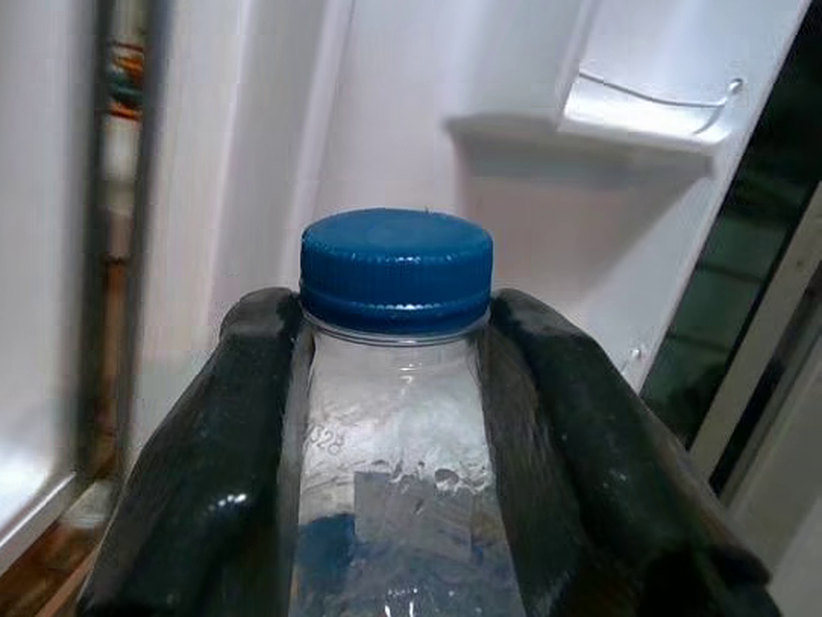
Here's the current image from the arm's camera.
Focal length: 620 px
(1) What's the camera depth reading for the bottle cap?
a) 10.0 inches b) 17.7 inches c) 3.1 inches d) 5.6 inches
Solution: c
(2) Estimate the bottle cap's real width, not how big it looks in the image.
Solution: 1.1 inches
